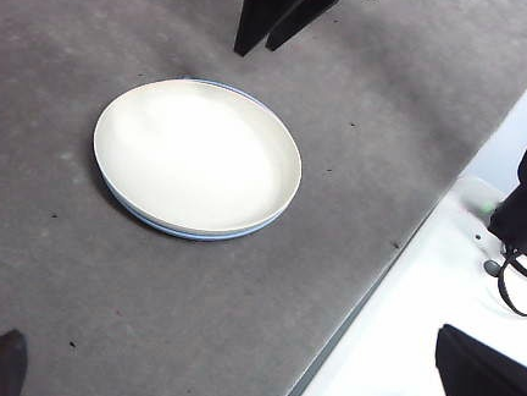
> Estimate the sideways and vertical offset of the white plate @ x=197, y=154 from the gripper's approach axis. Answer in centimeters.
Left: 3.8 centimeters / down: 7.3 centimeters.
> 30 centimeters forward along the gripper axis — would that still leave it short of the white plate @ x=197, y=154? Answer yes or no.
Yes.
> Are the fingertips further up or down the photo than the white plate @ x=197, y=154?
Down.
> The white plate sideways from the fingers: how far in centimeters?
Left: 3.8 centimeters.
